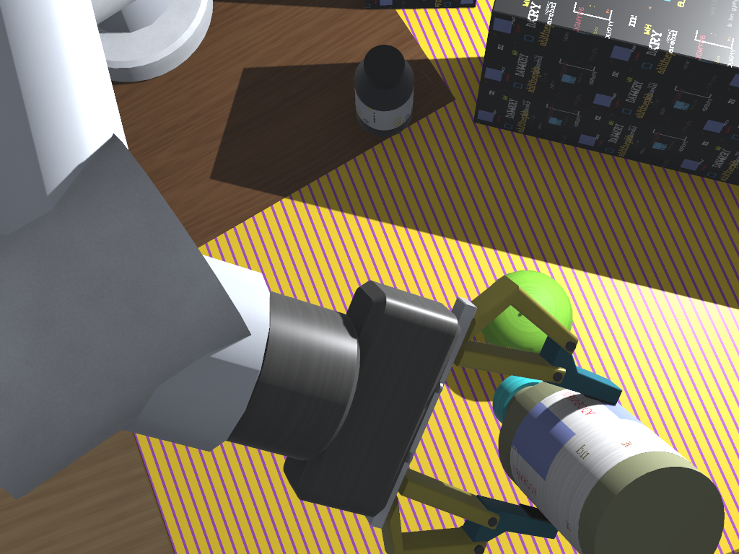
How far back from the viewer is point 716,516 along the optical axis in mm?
598

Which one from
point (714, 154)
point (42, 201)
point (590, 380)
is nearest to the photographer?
point (42, 201)

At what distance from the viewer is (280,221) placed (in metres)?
1.085

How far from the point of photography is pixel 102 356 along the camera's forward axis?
20.15 inches

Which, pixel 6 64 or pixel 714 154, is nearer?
pixel 6 64

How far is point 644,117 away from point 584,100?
0.045 m

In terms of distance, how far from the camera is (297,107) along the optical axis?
1.109 metres

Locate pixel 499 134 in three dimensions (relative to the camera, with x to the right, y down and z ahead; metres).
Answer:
(0.102, -0.112, 1.102)

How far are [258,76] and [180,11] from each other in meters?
0.080

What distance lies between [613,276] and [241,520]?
0.334m

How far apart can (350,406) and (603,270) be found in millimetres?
535

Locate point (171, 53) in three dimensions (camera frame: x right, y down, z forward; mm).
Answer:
(-153, -173, 1088)

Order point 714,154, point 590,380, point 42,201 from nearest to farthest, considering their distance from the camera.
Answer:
point 42,201
point 590,380
point 714,154

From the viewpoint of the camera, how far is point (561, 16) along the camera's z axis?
0.913 m

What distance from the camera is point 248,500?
102.9cm

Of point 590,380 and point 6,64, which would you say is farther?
point 590,380

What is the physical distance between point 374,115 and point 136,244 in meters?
0.567

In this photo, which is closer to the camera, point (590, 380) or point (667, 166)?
point (590, 380)

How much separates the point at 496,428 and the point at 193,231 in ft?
0.904

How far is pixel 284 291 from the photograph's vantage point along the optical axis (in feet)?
3.511

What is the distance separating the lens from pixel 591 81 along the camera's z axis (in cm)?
97.8

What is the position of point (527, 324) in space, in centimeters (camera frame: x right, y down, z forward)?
(11.3, 3.4, 99.9)

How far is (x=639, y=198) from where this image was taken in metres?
1.087
